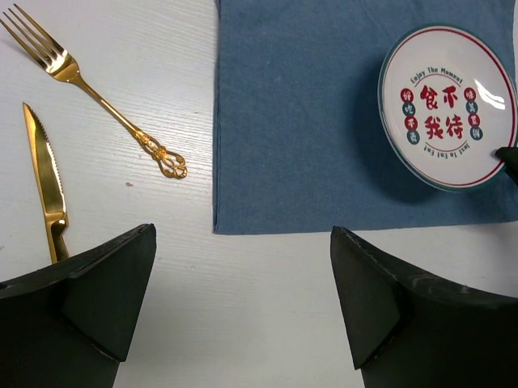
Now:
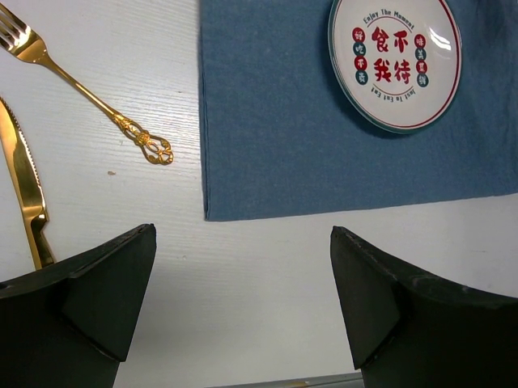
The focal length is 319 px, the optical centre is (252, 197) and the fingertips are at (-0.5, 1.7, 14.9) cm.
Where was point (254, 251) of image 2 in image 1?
[258, 265]
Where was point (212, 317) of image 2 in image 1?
[214, 327]
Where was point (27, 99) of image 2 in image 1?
[58, 113]
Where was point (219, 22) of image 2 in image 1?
[235, 51]
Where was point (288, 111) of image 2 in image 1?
[296, 135]
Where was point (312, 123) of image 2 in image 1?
[318, 146]
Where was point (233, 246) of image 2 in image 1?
[239, 259]
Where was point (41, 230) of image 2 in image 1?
[61, 235]
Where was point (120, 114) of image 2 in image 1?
[140, 130]
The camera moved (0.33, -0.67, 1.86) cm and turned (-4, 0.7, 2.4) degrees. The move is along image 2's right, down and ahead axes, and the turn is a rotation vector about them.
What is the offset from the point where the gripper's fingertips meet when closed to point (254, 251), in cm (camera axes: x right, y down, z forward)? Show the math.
Same point in image 1: (258, 265)
Lens distortion: small
Corrected for the turn = (258, 265) rotated by (4, -0.7, -2.4) degrees = (256, 242)
Shift in y = 242 - 251 = -9 px, too small to triangulate
Estimated depth ~ 33.9 cm
Right of the camera = (x - centre x) * depth / focal length = (254 - 252) * 33.9 / 319 = 0.2 cm
Down from the camera = (y - centre y) * depth / focal length = (251 - 197) * 33.9 / 319 = 5.7 cm
From the fingertips = (right, down, depth) - fingertips = (0.2, 5.7, 33.9) - (-0.5, 1.7, 14.9) = (0.7, 4.0, 19.0) cm
Would the fingertips close on that exact spot? no
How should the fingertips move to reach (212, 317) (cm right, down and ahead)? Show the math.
Same point in image 1: (214, 327)
Lens distortion: small, but the shift is too small to rely on once the turn is undone
Estimated depth ~ 32.5 cm
Right of the camera = (x - centre x) * depth / focal length = (212 - 252) * 32.5 / 319 = -4.1 cm
Down from the camera = (y - centre y) * depth / focal length = (317 - 197) * 32.5 / 319 = 12.2 cm
From the fingertips = (right, down, depth) - fingertips = (-4.1, 12.2, 32.5) - (-0.5, 1.7, 14.9) = (-3.6, 10.5, 17.6) cm
Would the fingertips close on that exact spot? no
